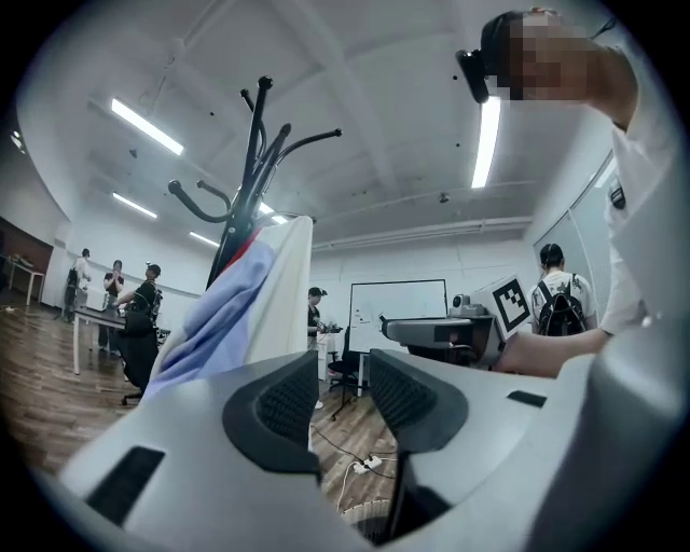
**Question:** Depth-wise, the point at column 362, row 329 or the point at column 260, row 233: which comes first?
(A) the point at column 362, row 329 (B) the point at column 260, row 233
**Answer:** B

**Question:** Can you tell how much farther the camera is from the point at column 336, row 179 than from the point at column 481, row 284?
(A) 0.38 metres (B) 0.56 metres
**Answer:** B

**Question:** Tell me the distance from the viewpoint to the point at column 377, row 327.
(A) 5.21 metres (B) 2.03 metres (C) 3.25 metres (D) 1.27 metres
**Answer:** B

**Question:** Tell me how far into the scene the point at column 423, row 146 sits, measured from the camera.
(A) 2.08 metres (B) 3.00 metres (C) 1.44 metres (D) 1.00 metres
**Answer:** A

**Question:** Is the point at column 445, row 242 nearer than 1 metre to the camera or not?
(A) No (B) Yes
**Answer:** A

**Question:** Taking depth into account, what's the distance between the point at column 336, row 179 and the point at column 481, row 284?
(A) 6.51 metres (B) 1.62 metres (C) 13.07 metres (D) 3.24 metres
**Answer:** D

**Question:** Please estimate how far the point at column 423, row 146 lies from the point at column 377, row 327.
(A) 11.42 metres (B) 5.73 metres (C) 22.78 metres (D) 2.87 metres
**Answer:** D

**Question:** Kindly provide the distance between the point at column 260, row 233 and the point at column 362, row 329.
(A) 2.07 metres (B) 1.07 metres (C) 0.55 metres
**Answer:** A

